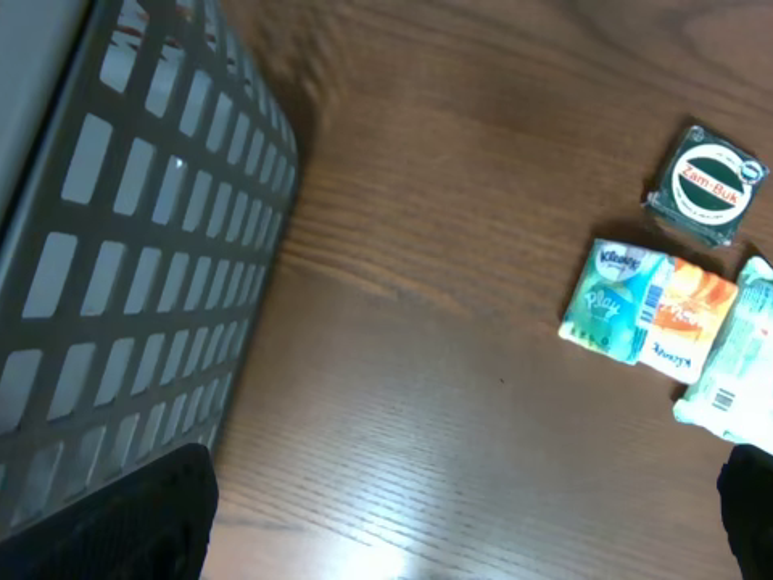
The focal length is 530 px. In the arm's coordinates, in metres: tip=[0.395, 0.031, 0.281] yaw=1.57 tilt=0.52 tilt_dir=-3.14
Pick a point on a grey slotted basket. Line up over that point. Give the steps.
Grey slotted basket: pixel (99, 340)
Going straight down, the gripper lands at: (461, 362)
Offset right in the image ≈ -0.133 m
Offset up in the image ≈ 0.020 m
Image right, in the arm's axes = (cos(yaw), sin(yaw)) = (cos(1.57), sin(1.57)) = (0.001, 1.000)
Image up, in the arm's axes = (-sin(yaw), cos(yaw)) = (-1.000, 0.001)
Move = offset right * image right + offset up * image up = -0.133 * (0.001, 1.000) + 0.020 * (-1.000, 0.001) = (-0.020, -0.133) m
Target = tip + move = (0.395, 0.031) + (-0.020, -0.133) = (0.375, -0.102) m
Length of the move = sqrt((-0.020)^2 + (-0.133)^2) = 0.134 m
Already lined up (within 0.02 m)? 0.134 >= 0.02, so no
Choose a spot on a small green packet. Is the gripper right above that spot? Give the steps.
Small green packet: pixel (710, 179)
Going straight down, the gripper lands at: (461, 362)
Offset right in the image ≈ 0.170 m
Offset up in the image ≈ 0.129 m
Image right, in the arm's axes = (cos(yaw), sin(yaw)) = (cos(1.57), sin(1.57)) = (0.001, 1.000)
Image up, in the arm's axes = (-sin(yaw), cos(yaw)) = (-1.000, 0.001)
Move = offset right * image right + offset up * image up = 0.170 * (0.001, 1.000) + 0.129 * (-1.000, 0.001) = (-0.129, 0.170) m
Target = tip + move = (0.395, 0.031) + (-0.129, 0.170) = (0.266, 0.201) m
Length of the move = sqrt((-0.129)^2 + 0.170^2) = 0.213 m
Lined up (within 0.02 m)? 0.213 >= 0.02, so no
